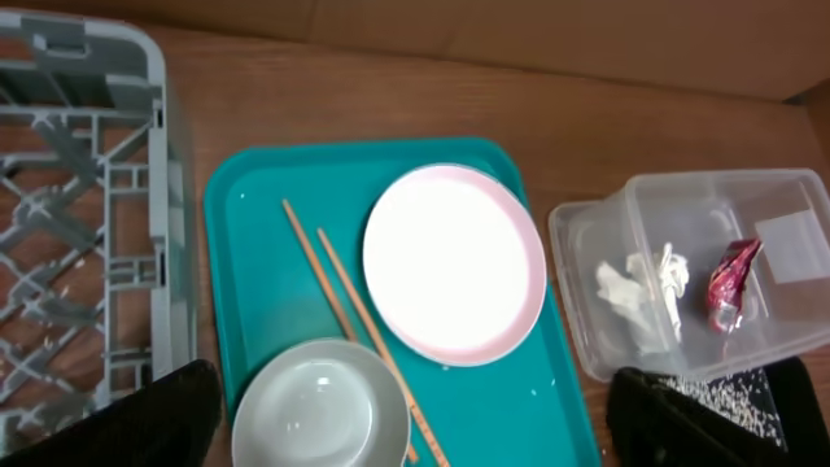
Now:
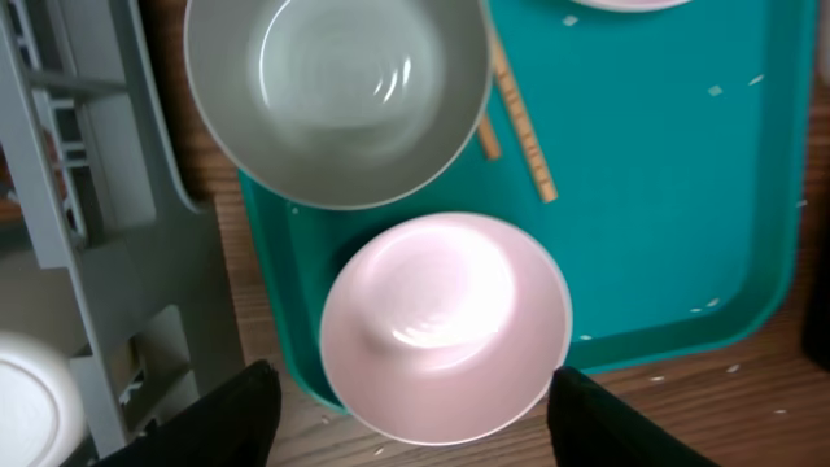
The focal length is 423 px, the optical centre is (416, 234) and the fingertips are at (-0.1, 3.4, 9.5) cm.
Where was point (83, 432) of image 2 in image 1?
out of view
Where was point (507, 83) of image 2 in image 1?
[415, 411]
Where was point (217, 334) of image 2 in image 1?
out of view
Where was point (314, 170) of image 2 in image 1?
out of view
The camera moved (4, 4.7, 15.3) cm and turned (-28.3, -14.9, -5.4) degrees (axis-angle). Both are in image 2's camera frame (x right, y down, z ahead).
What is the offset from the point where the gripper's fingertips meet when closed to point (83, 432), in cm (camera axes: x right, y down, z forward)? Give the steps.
In image 1: out of view, so can't triangulate
Estimated depth ≈ 14.0 cm
Right of the camera ≈ -11.2 cm
Down from the camera ≈ 6.6 cm
From the fingertips = (right, down, depth) − fingertips = (-11.2, 6.6, 14.0) − (-0.1, 3.4, 9.5) = (-11.1, 3.2, 4.5) cm
If I closed now, would that point be between the fingertips? no
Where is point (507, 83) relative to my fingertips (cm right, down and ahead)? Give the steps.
In image 1: (415, 411)
Lens distortion: small
With the camera's turn undone = (415, 411) rotated by (28.3, 14.9, 5.4) degrees = (519, 198)
Disparity in y = 198 − 83 = 115 px
Pixels from centre = 198 − 234 = -36 px
Depth = (focal length × move down − pixels from centre × move ahead) ÷ disparity = (423 × 4.7 − (-36) × 15.3) ÷ 115 = (1988.1 − (-550.8)) ÷ 115 = 2538.9 ÷ 115 = 22.1 cm
Right of the camera = (x − centre x) × depth ÷ focal length = (507 − 416) × 22.1 ÷ 423 = 4.8 cm
Down from the camera = (y − centre y) × depth ÷ focal length = (83 − 234) × 22.1 ÷ 423 = -7.9 cm
From the fingertips = (right, down, depth) − fingertips = (4.8, -7.9, 22.1) − (-0.1, 3.4, 9.5) = (4.9, -11.3, 12.6) cm
If I closed now, would that point be between the fingertips? no
